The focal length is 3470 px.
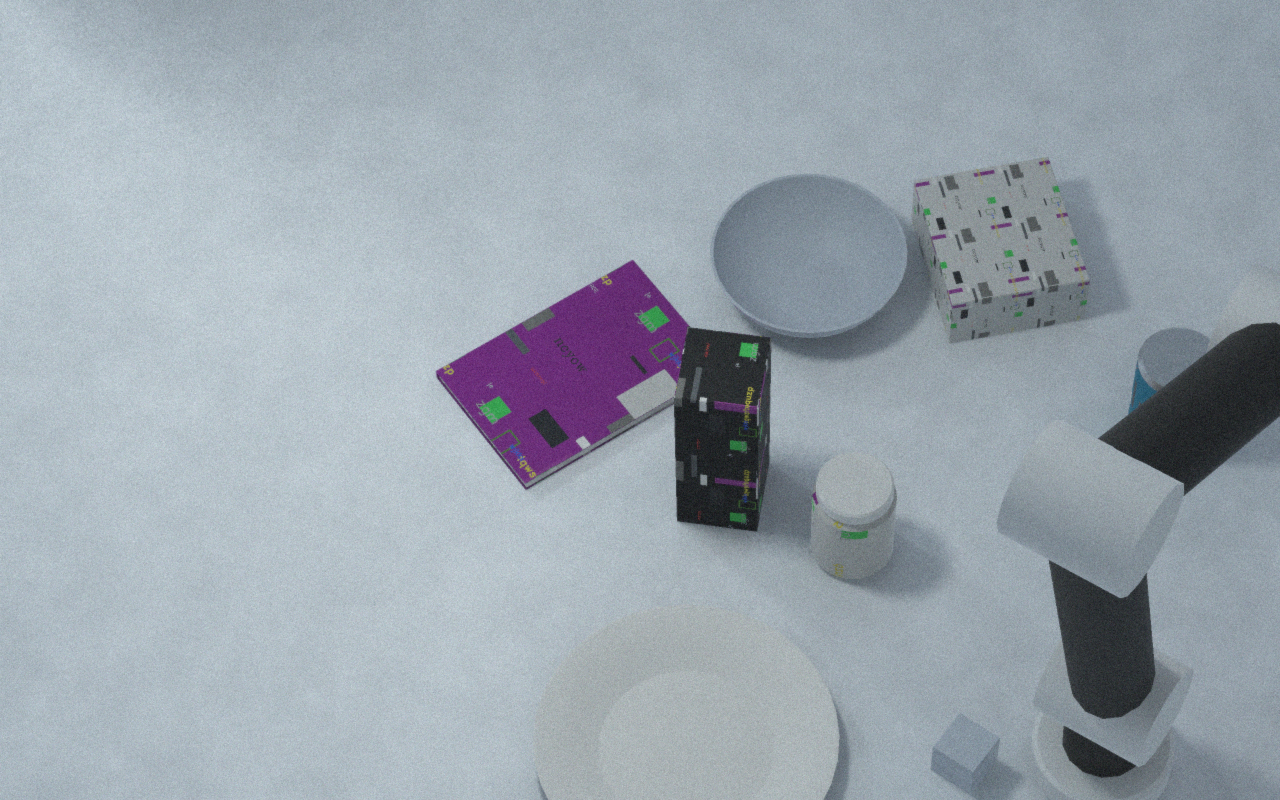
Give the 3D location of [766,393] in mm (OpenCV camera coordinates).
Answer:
(107, -6, 2943)

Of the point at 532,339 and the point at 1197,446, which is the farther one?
the point at 532,339

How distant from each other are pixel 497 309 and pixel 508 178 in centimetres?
15.1

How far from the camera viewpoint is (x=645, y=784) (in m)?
2.902

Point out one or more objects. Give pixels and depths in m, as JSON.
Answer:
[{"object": "jar", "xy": [853, 515], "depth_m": 2.927}, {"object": "box", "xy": [722, 428], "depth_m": 2.913}]

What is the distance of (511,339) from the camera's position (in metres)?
3.148

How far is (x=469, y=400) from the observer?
3.112m

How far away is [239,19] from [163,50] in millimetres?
81

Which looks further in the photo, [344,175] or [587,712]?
[344,175]

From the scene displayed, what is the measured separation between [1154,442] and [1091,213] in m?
0.839

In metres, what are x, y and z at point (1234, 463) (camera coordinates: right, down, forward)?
(0.526, 0.056, 3.070)

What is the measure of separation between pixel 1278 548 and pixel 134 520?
1.004 metres

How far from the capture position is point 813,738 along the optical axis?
291.0 centimetres

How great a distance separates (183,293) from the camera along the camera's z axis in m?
3.199

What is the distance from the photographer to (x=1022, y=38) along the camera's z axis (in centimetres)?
334.5

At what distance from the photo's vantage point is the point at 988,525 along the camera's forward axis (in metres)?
3.040

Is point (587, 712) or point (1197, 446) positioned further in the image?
point (587, 712)

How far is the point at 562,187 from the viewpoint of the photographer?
128.22 inches
